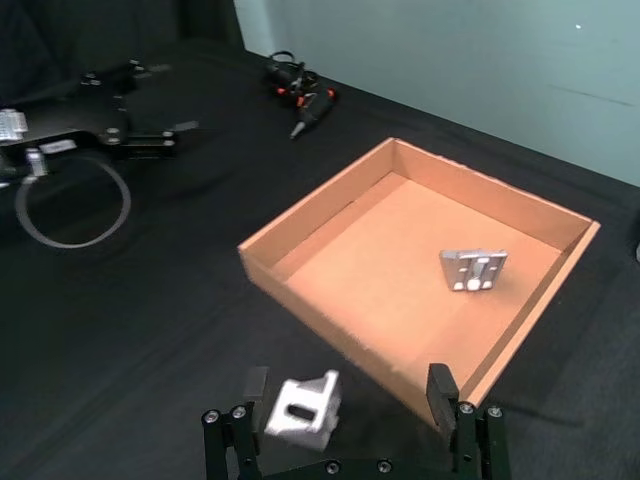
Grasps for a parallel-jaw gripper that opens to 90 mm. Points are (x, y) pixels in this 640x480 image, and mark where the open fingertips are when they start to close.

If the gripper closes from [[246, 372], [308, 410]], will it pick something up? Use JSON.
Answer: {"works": false, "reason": "finger_hits_object"}

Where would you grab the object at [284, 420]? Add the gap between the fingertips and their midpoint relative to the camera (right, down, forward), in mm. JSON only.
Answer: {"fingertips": [[307, 478], [325, 361]], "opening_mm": 71, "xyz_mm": [-1, 109, 246]}

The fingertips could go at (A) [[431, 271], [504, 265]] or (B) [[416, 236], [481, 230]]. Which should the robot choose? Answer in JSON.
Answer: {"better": "A", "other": "misses"}

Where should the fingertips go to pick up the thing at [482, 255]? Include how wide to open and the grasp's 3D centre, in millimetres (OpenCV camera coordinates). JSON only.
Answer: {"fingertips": [[429, 281], [510, 267]], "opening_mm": 67, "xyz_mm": [118, 26, 308]}

